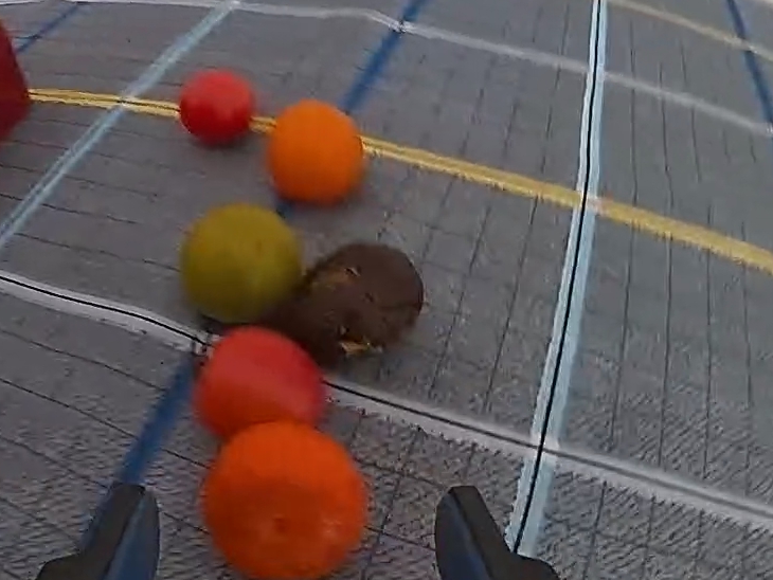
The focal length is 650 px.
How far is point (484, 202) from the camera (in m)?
0.231
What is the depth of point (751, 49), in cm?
31.3
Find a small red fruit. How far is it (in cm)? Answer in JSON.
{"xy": [216, 105], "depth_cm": 24.2}
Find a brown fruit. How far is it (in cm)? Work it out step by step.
Location: (354, 301)
Edge pixels: (310, 267), (392, 345)
Span in the image = sqrt((392 - 310)^2 + (345 - 267)^2) = 113 px
Actual span ≈ 3.3 cm
Distance = focal length * actual span / span in the image = 650 * 3.3 / 113 = 19.0 cm
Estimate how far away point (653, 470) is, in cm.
16.3
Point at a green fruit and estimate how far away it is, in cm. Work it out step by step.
Location: (239, 264)
Edge pixels: (188, 303), (285, 221)
Span in the image = sqrt((285 - 188)^2 + (303 - 221)^2) = 127 px
Actual span ≈ 3.7 cm
Distance = focal length * actual span / span in the image = 650 * 3.7 / 127 = 18.9 cm
